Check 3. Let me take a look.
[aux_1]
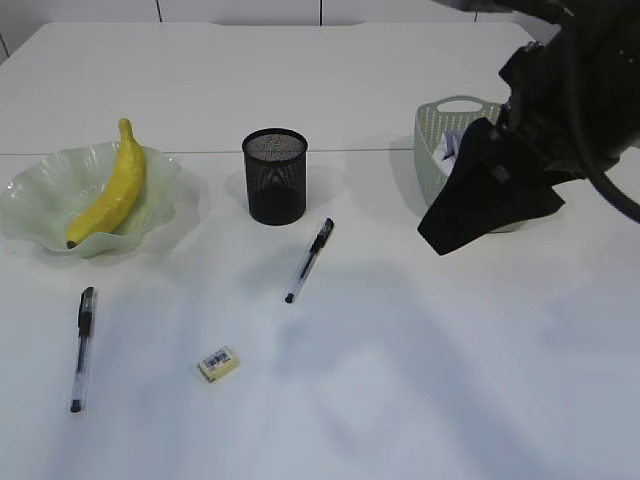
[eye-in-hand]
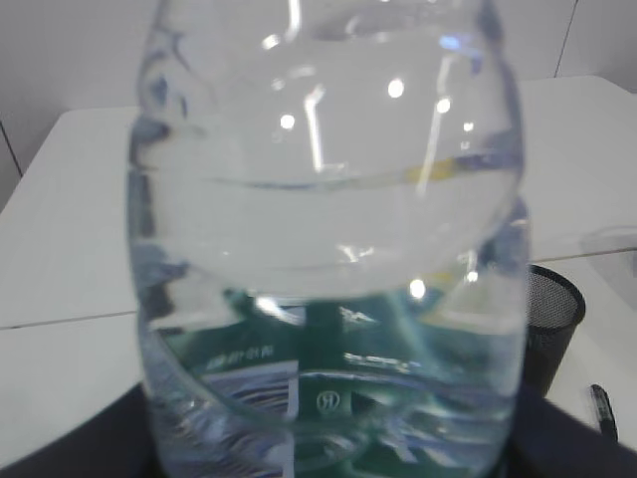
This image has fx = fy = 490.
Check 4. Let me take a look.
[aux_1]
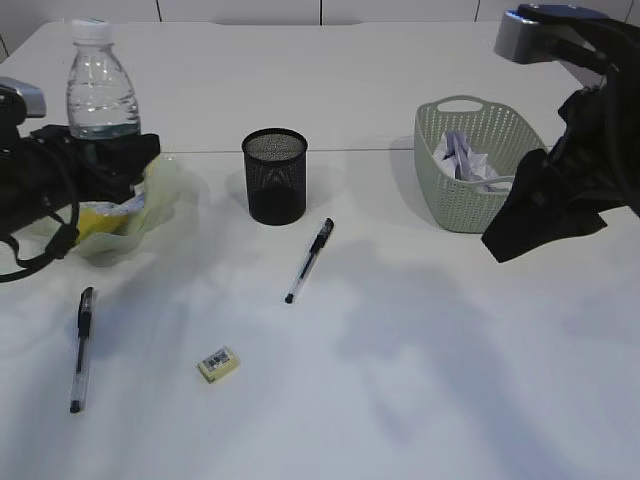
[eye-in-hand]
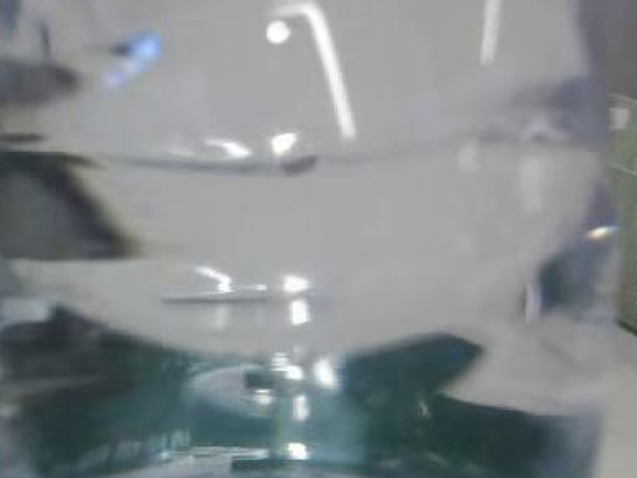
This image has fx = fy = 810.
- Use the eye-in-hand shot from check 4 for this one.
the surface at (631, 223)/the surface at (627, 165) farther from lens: the surface at (627, 165)
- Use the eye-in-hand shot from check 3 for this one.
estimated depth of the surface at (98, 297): 0.576 meters
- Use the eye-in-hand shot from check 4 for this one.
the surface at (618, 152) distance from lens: 0.554 meters
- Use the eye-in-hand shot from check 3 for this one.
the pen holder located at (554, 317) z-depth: 0.437 meters
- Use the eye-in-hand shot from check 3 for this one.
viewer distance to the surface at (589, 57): 1.125 meters
